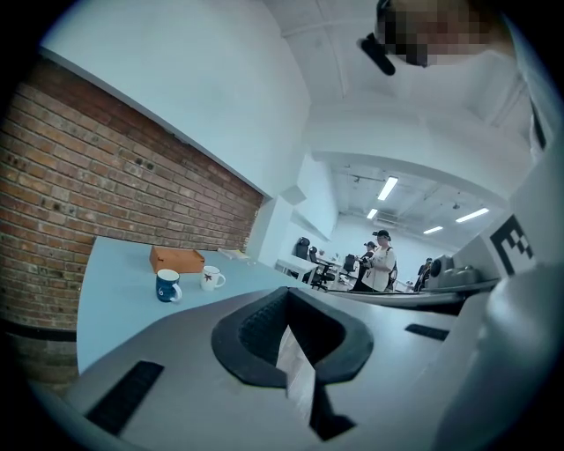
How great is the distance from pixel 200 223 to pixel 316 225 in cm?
250.2

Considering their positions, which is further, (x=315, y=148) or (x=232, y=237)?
(x=315, y=148)

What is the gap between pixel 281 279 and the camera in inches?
37.49

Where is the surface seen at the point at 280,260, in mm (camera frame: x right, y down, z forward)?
(-38, 469, 1693)

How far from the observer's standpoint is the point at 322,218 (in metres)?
3.355

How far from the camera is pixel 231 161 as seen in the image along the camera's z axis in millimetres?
844

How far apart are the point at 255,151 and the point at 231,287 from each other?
99.8cm

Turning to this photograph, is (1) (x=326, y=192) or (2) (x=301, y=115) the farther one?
(1) (x=326, y=192)

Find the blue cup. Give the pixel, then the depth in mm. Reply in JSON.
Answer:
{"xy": [167, 286], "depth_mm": 299}

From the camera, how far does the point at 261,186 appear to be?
1.180 m

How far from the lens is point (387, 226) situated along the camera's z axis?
437.5cm

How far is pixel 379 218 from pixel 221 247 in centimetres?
540.3

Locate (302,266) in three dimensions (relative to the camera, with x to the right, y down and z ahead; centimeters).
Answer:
(25.2, 55.8, 170.2)

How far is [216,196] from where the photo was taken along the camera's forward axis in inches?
37.83

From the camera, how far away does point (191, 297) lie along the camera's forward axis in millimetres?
398

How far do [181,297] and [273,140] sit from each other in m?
1.345

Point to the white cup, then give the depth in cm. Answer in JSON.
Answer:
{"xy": [211, 278], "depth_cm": 47.4}

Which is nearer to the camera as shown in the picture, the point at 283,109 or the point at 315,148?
the point at 283,109

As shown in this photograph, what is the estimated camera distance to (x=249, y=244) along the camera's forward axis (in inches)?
55.26
